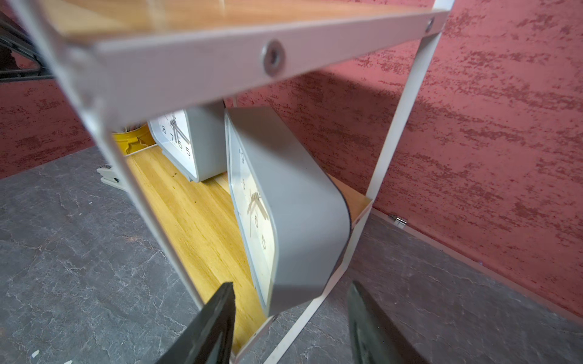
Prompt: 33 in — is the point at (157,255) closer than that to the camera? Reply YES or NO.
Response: YES.

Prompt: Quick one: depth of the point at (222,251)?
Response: 19.5 cm or so.

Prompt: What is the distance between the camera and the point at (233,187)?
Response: Looks like 21.8 cm.

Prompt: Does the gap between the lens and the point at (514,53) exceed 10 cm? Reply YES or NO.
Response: YES.

